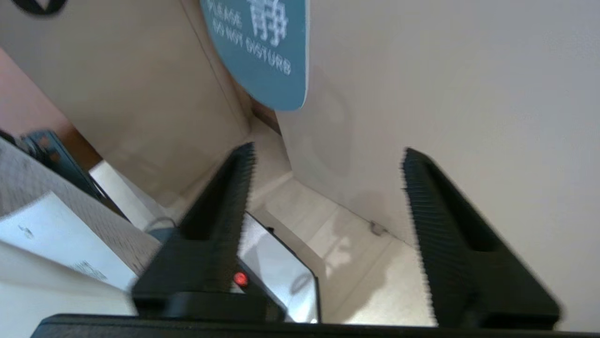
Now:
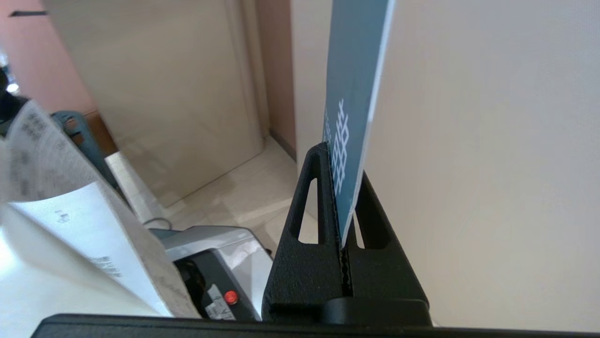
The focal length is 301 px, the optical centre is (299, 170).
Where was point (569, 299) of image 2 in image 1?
[559, 216]
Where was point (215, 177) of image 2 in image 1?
[208, 168]
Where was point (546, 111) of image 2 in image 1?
[503, 33]
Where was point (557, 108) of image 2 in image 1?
[512, 26]
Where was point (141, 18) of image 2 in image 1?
[89, 20]
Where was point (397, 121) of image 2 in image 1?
[364, 75]
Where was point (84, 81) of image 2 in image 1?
[48, 97]
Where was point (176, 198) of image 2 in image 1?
[173, 195]
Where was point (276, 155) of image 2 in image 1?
[263, 134]
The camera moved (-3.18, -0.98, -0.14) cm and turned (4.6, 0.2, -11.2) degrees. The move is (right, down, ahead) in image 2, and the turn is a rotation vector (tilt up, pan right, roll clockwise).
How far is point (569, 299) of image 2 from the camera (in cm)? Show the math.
Match in image 1: (559, 216)
Lens distortion: too large to triangulate
Estimated depth: about 41.1 cm
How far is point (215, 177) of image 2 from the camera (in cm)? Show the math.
Match in image 1: (208, 168)
Lens distortion: small
With the camera's turn undone = (208, 168) rotated by (-4.6, -0.2, 11.2) degrees = (207, 174)
Shift in x = 207 - 215 = -8 px, too small to triangulate
Estimated depth: about 111.6 cm
